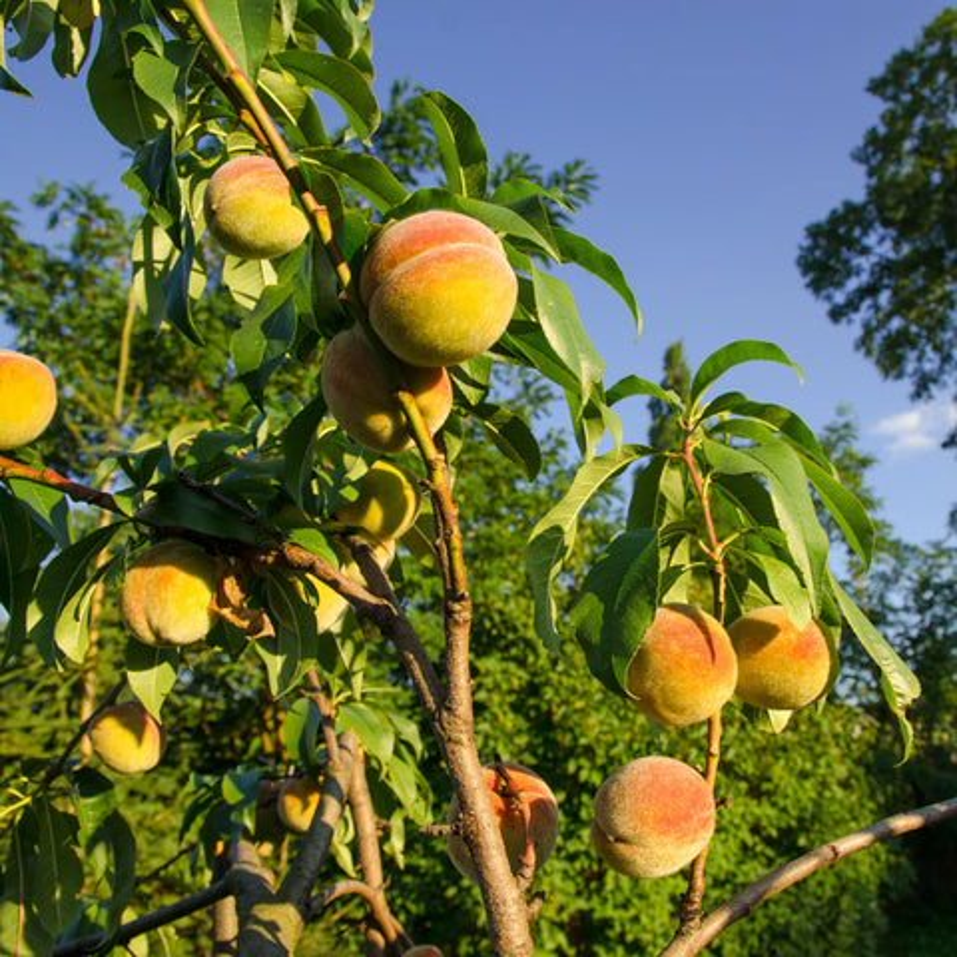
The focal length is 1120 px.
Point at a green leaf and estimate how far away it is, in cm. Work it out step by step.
Location: (565, 531)
Opposite edges: (535, 629), (623, 445)
Size in the image = sqrt((623 - 535)**2 + (629 - 445)**2) = 204 px
Actual size ~ 11.3 cm
Depth = focal length * actual size / size in the image = 1120 * 11.3 / 204 = 62.0 cm
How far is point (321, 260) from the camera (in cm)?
51.7
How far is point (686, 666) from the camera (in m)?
0.60
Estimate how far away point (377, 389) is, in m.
0.52
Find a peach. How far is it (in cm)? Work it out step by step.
Location: (437, 288)
Opposite edges: (391, 224), (483, 351)
Size in the image = sqrt((483 - 391)**2 + (351 - 224)**2) = 157 px
Actual size ~ 6.9 cm
Depth = focal length * actual size / size in the image = 1120 * 6.9 / 157 = 49.2 cm
